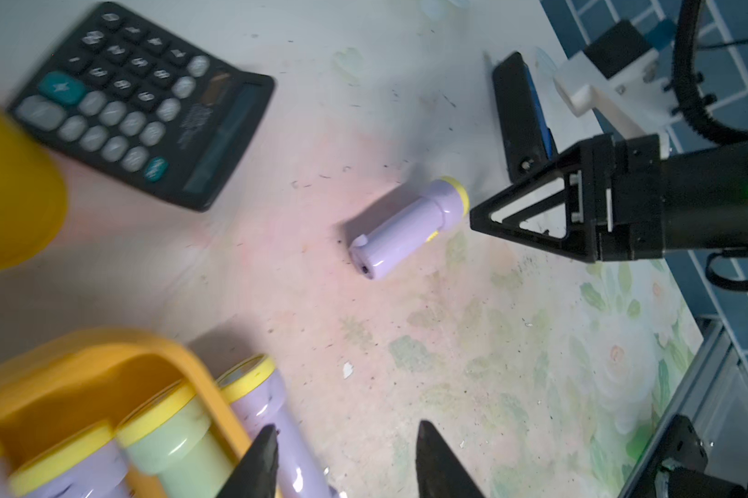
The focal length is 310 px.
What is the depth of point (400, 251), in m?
0.27
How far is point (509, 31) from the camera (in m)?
0.43
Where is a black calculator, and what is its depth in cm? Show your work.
Pixel: (135, 102)
Endpoints: (105, 173), (172, 34)
Apparent size = √((172 − 105)² + (173 − 34)²) = 154 px
Real size ≈ 11.5 cm
Distance from the camera = focal length × real size / apparent size = 310 × 11.5 / 154 = 23.1 cm
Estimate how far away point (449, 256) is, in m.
0.33
